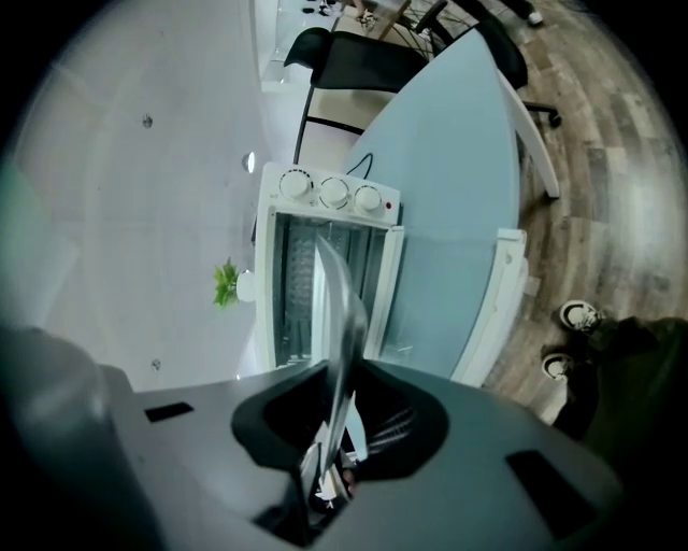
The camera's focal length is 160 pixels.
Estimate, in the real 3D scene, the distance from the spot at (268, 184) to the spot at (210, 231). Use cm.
431.4
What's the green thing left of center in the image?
It's a small plant with green leaves in a white pot.
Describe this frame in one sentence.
A wrist-camera fisheye view shows a gripper in front of a small white toaster oven with its door open on a light blue table, with black chairs, a wood-look floor and a person's shoes around it.
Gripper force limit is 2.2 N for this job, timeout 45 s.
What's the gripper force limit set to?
The gripper force limit is 2.2 N.
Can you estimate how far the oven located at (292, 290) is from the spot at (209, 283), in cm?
410.9
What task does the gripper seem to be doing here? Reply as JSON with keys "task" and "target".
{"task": "opening or closing the door, or reaching inside", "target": "small white toaster oven"}
